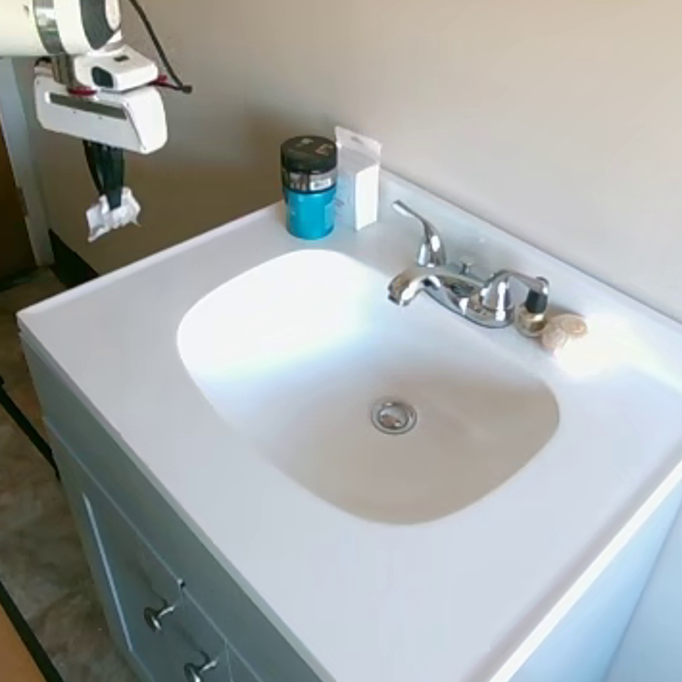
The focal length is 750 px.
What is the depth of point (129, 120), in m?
0.899
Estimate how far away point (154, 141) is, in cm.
91.3
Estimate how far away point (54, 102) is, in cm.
96.3
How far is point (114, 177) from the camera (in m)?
0.983
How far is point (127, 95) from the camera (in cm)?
88.2
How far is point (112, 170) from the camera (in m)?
0.974
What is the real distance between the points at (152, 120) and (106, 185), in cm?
13.8
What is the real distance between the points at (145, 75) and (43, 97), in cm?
17.3
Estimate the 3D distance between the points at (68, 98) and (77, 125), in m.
0.035
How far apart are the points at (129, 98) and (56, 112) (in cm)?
15.1
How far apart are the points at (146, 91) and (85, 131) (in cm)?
11.3
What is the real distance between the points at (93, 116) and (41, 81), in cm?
9.4
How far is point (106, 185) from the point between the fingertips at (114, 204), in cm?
3.6
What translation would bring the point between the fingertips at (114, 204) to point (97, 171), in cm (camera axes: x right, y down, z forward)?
-1.3, -4.1, -2.8
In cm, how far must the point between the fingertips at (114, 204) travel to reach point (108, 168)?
6.3
